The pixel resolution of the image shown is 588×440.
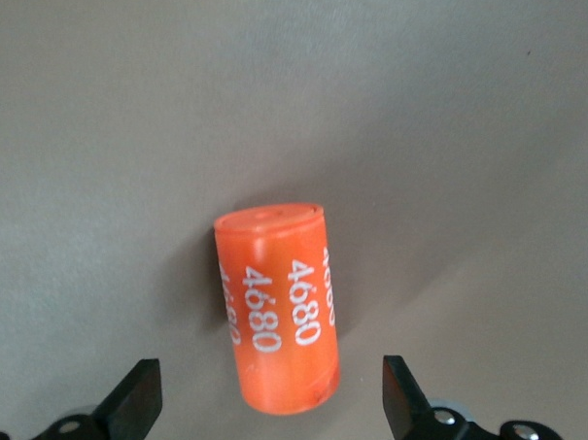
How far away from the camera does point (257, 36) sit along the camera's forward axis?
16.4cm

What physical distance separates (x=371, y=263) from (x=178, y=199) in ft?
0.326

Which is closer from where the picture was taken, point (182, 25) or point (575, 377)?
point (182, 25)

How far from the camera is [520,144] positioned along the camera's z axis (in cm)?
19.5

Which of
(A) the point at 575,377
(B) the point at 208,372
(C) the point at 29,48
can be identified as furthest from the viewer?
(A) the point at 575,377

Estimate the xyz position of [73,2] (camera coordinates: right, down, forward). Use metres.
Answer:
(-0.088, -0.087, 0.151)

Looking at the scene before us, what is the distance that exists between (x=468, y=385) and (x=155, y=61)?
235 mm

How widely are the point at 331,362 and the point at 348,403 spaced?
2.36 inches

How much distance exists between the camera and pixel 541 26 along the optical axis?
0.609 feet

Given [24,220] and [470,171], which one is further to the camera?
[470,171]

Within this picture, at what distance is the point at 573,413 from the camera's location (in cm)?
23.1

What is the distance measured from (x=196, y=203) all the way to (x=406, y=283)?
11.4 centimetres

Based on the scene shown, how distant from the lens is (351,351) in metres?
0.198

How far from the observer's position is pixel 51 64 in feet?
0.502

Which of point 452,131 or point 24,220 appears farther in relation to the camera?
point 452,131

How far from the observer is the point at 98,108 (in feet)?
0.520

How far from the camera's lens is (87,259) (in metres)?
0.168

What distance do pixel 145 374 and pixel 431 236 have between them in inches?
5.76

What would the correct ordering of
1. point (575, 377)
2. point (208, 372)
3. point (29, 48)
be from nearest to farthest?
point (29, 48) < point (208, 372) < point (575, 377)

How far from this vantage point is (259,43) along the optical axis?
0.541ft

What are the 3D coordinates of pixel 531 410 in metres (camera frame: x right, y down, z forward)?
(0.145, 0.116, 0.225)

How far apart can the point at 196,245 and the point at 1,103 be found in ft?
0.317

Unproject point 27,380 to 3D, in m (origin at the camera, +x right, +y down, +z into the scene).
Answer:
(-0.122, 0.074, 0.172)
